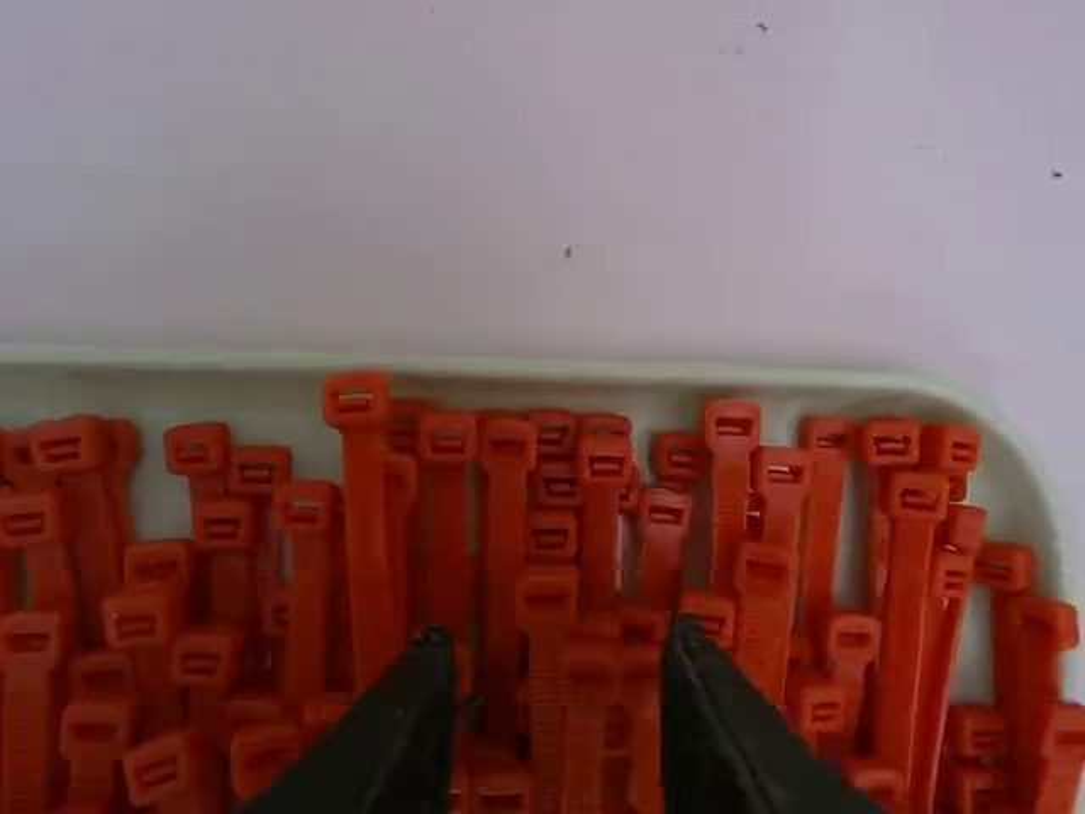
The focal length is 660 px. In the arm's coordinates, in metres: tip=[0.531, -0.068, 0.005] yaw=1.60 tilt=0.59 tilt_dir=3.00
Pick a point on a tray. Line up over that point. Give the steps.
Tray: at (265, 394)
Going straight down, the gripper lands at: (554, 640)
Offset right in the image: about -0.048 m
Offset up in the image: about 0.040 m
Image right, in the arm's axes = (cos(yaw), sin(yaw)) = (cos(1.60), sin(1.60)) = (-0.029, 1.000)
Image up, in the arm's axes = (-sin(yaw), cos(yaw)) = (-1.000, -0.029)
Move = offset right * image right + offset up * image up = -0.048 * (-0.029, 1.000) + 0.040 * (-1.000, -0.029) = (-0.039, -0.049) m
New position = tip + move = (0.531, -0.068) + (-0.039, -0.049) = (0.492, -0.117) m
Length of the move = sqrt((-0.039)^2 + (-0.049)^2) = 0.063 m
Already lined up (within 0.02 m)? 0.063 >= 0.02, so no
